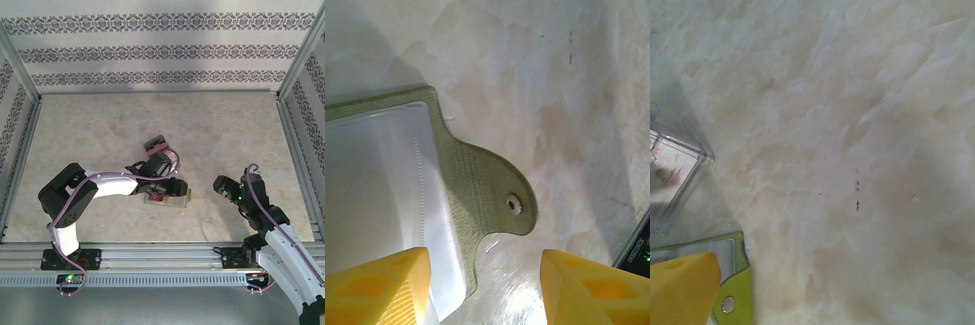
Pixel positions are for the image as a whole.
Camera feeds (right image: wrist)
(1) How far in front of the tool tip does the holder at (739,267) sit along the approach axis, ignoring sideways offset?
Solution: 90mm
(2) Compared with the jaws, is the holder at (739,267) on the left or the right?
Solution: Left
